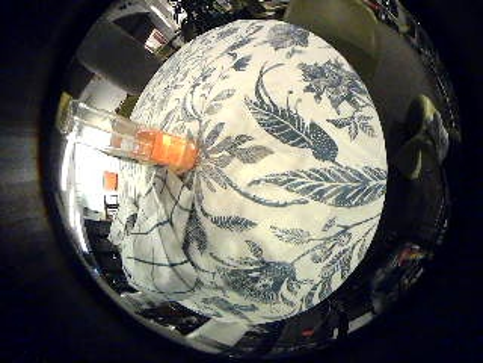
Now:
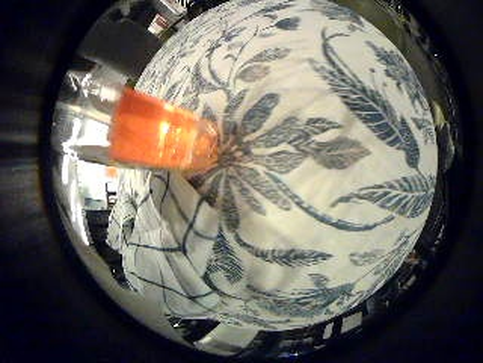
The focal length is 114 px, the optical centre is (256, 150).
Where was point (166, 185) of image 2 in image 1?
[164, 181]
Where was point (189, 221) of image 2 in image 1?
[176, 200]
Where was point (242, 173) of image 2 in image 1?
[204, 168]
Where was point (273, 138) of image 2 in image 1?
[219, 148]
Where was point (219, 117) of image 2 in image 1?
[195, 137]
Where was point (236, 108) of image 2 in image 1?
[203, 131]
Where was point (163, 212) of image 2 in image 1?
[161, 197]
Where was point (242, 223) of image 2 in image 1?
[204, 199]
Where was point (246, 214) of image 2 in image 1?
[206, 192]
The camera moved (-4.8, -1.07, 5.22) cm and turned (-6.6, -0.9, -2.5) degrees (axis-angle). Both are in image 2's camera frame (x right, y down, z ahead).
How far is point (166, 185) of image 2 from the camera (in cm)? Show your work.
In image 1: (164, 181)
Lens distortion: too large to triangulate
Estimated depth ≈ 9.6 cm
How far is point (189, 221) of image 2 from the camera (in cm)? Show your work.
In image 1: (176, 200)
Lens distortion: too large to triangulate
Estimated depth ≈ 6.8 cm
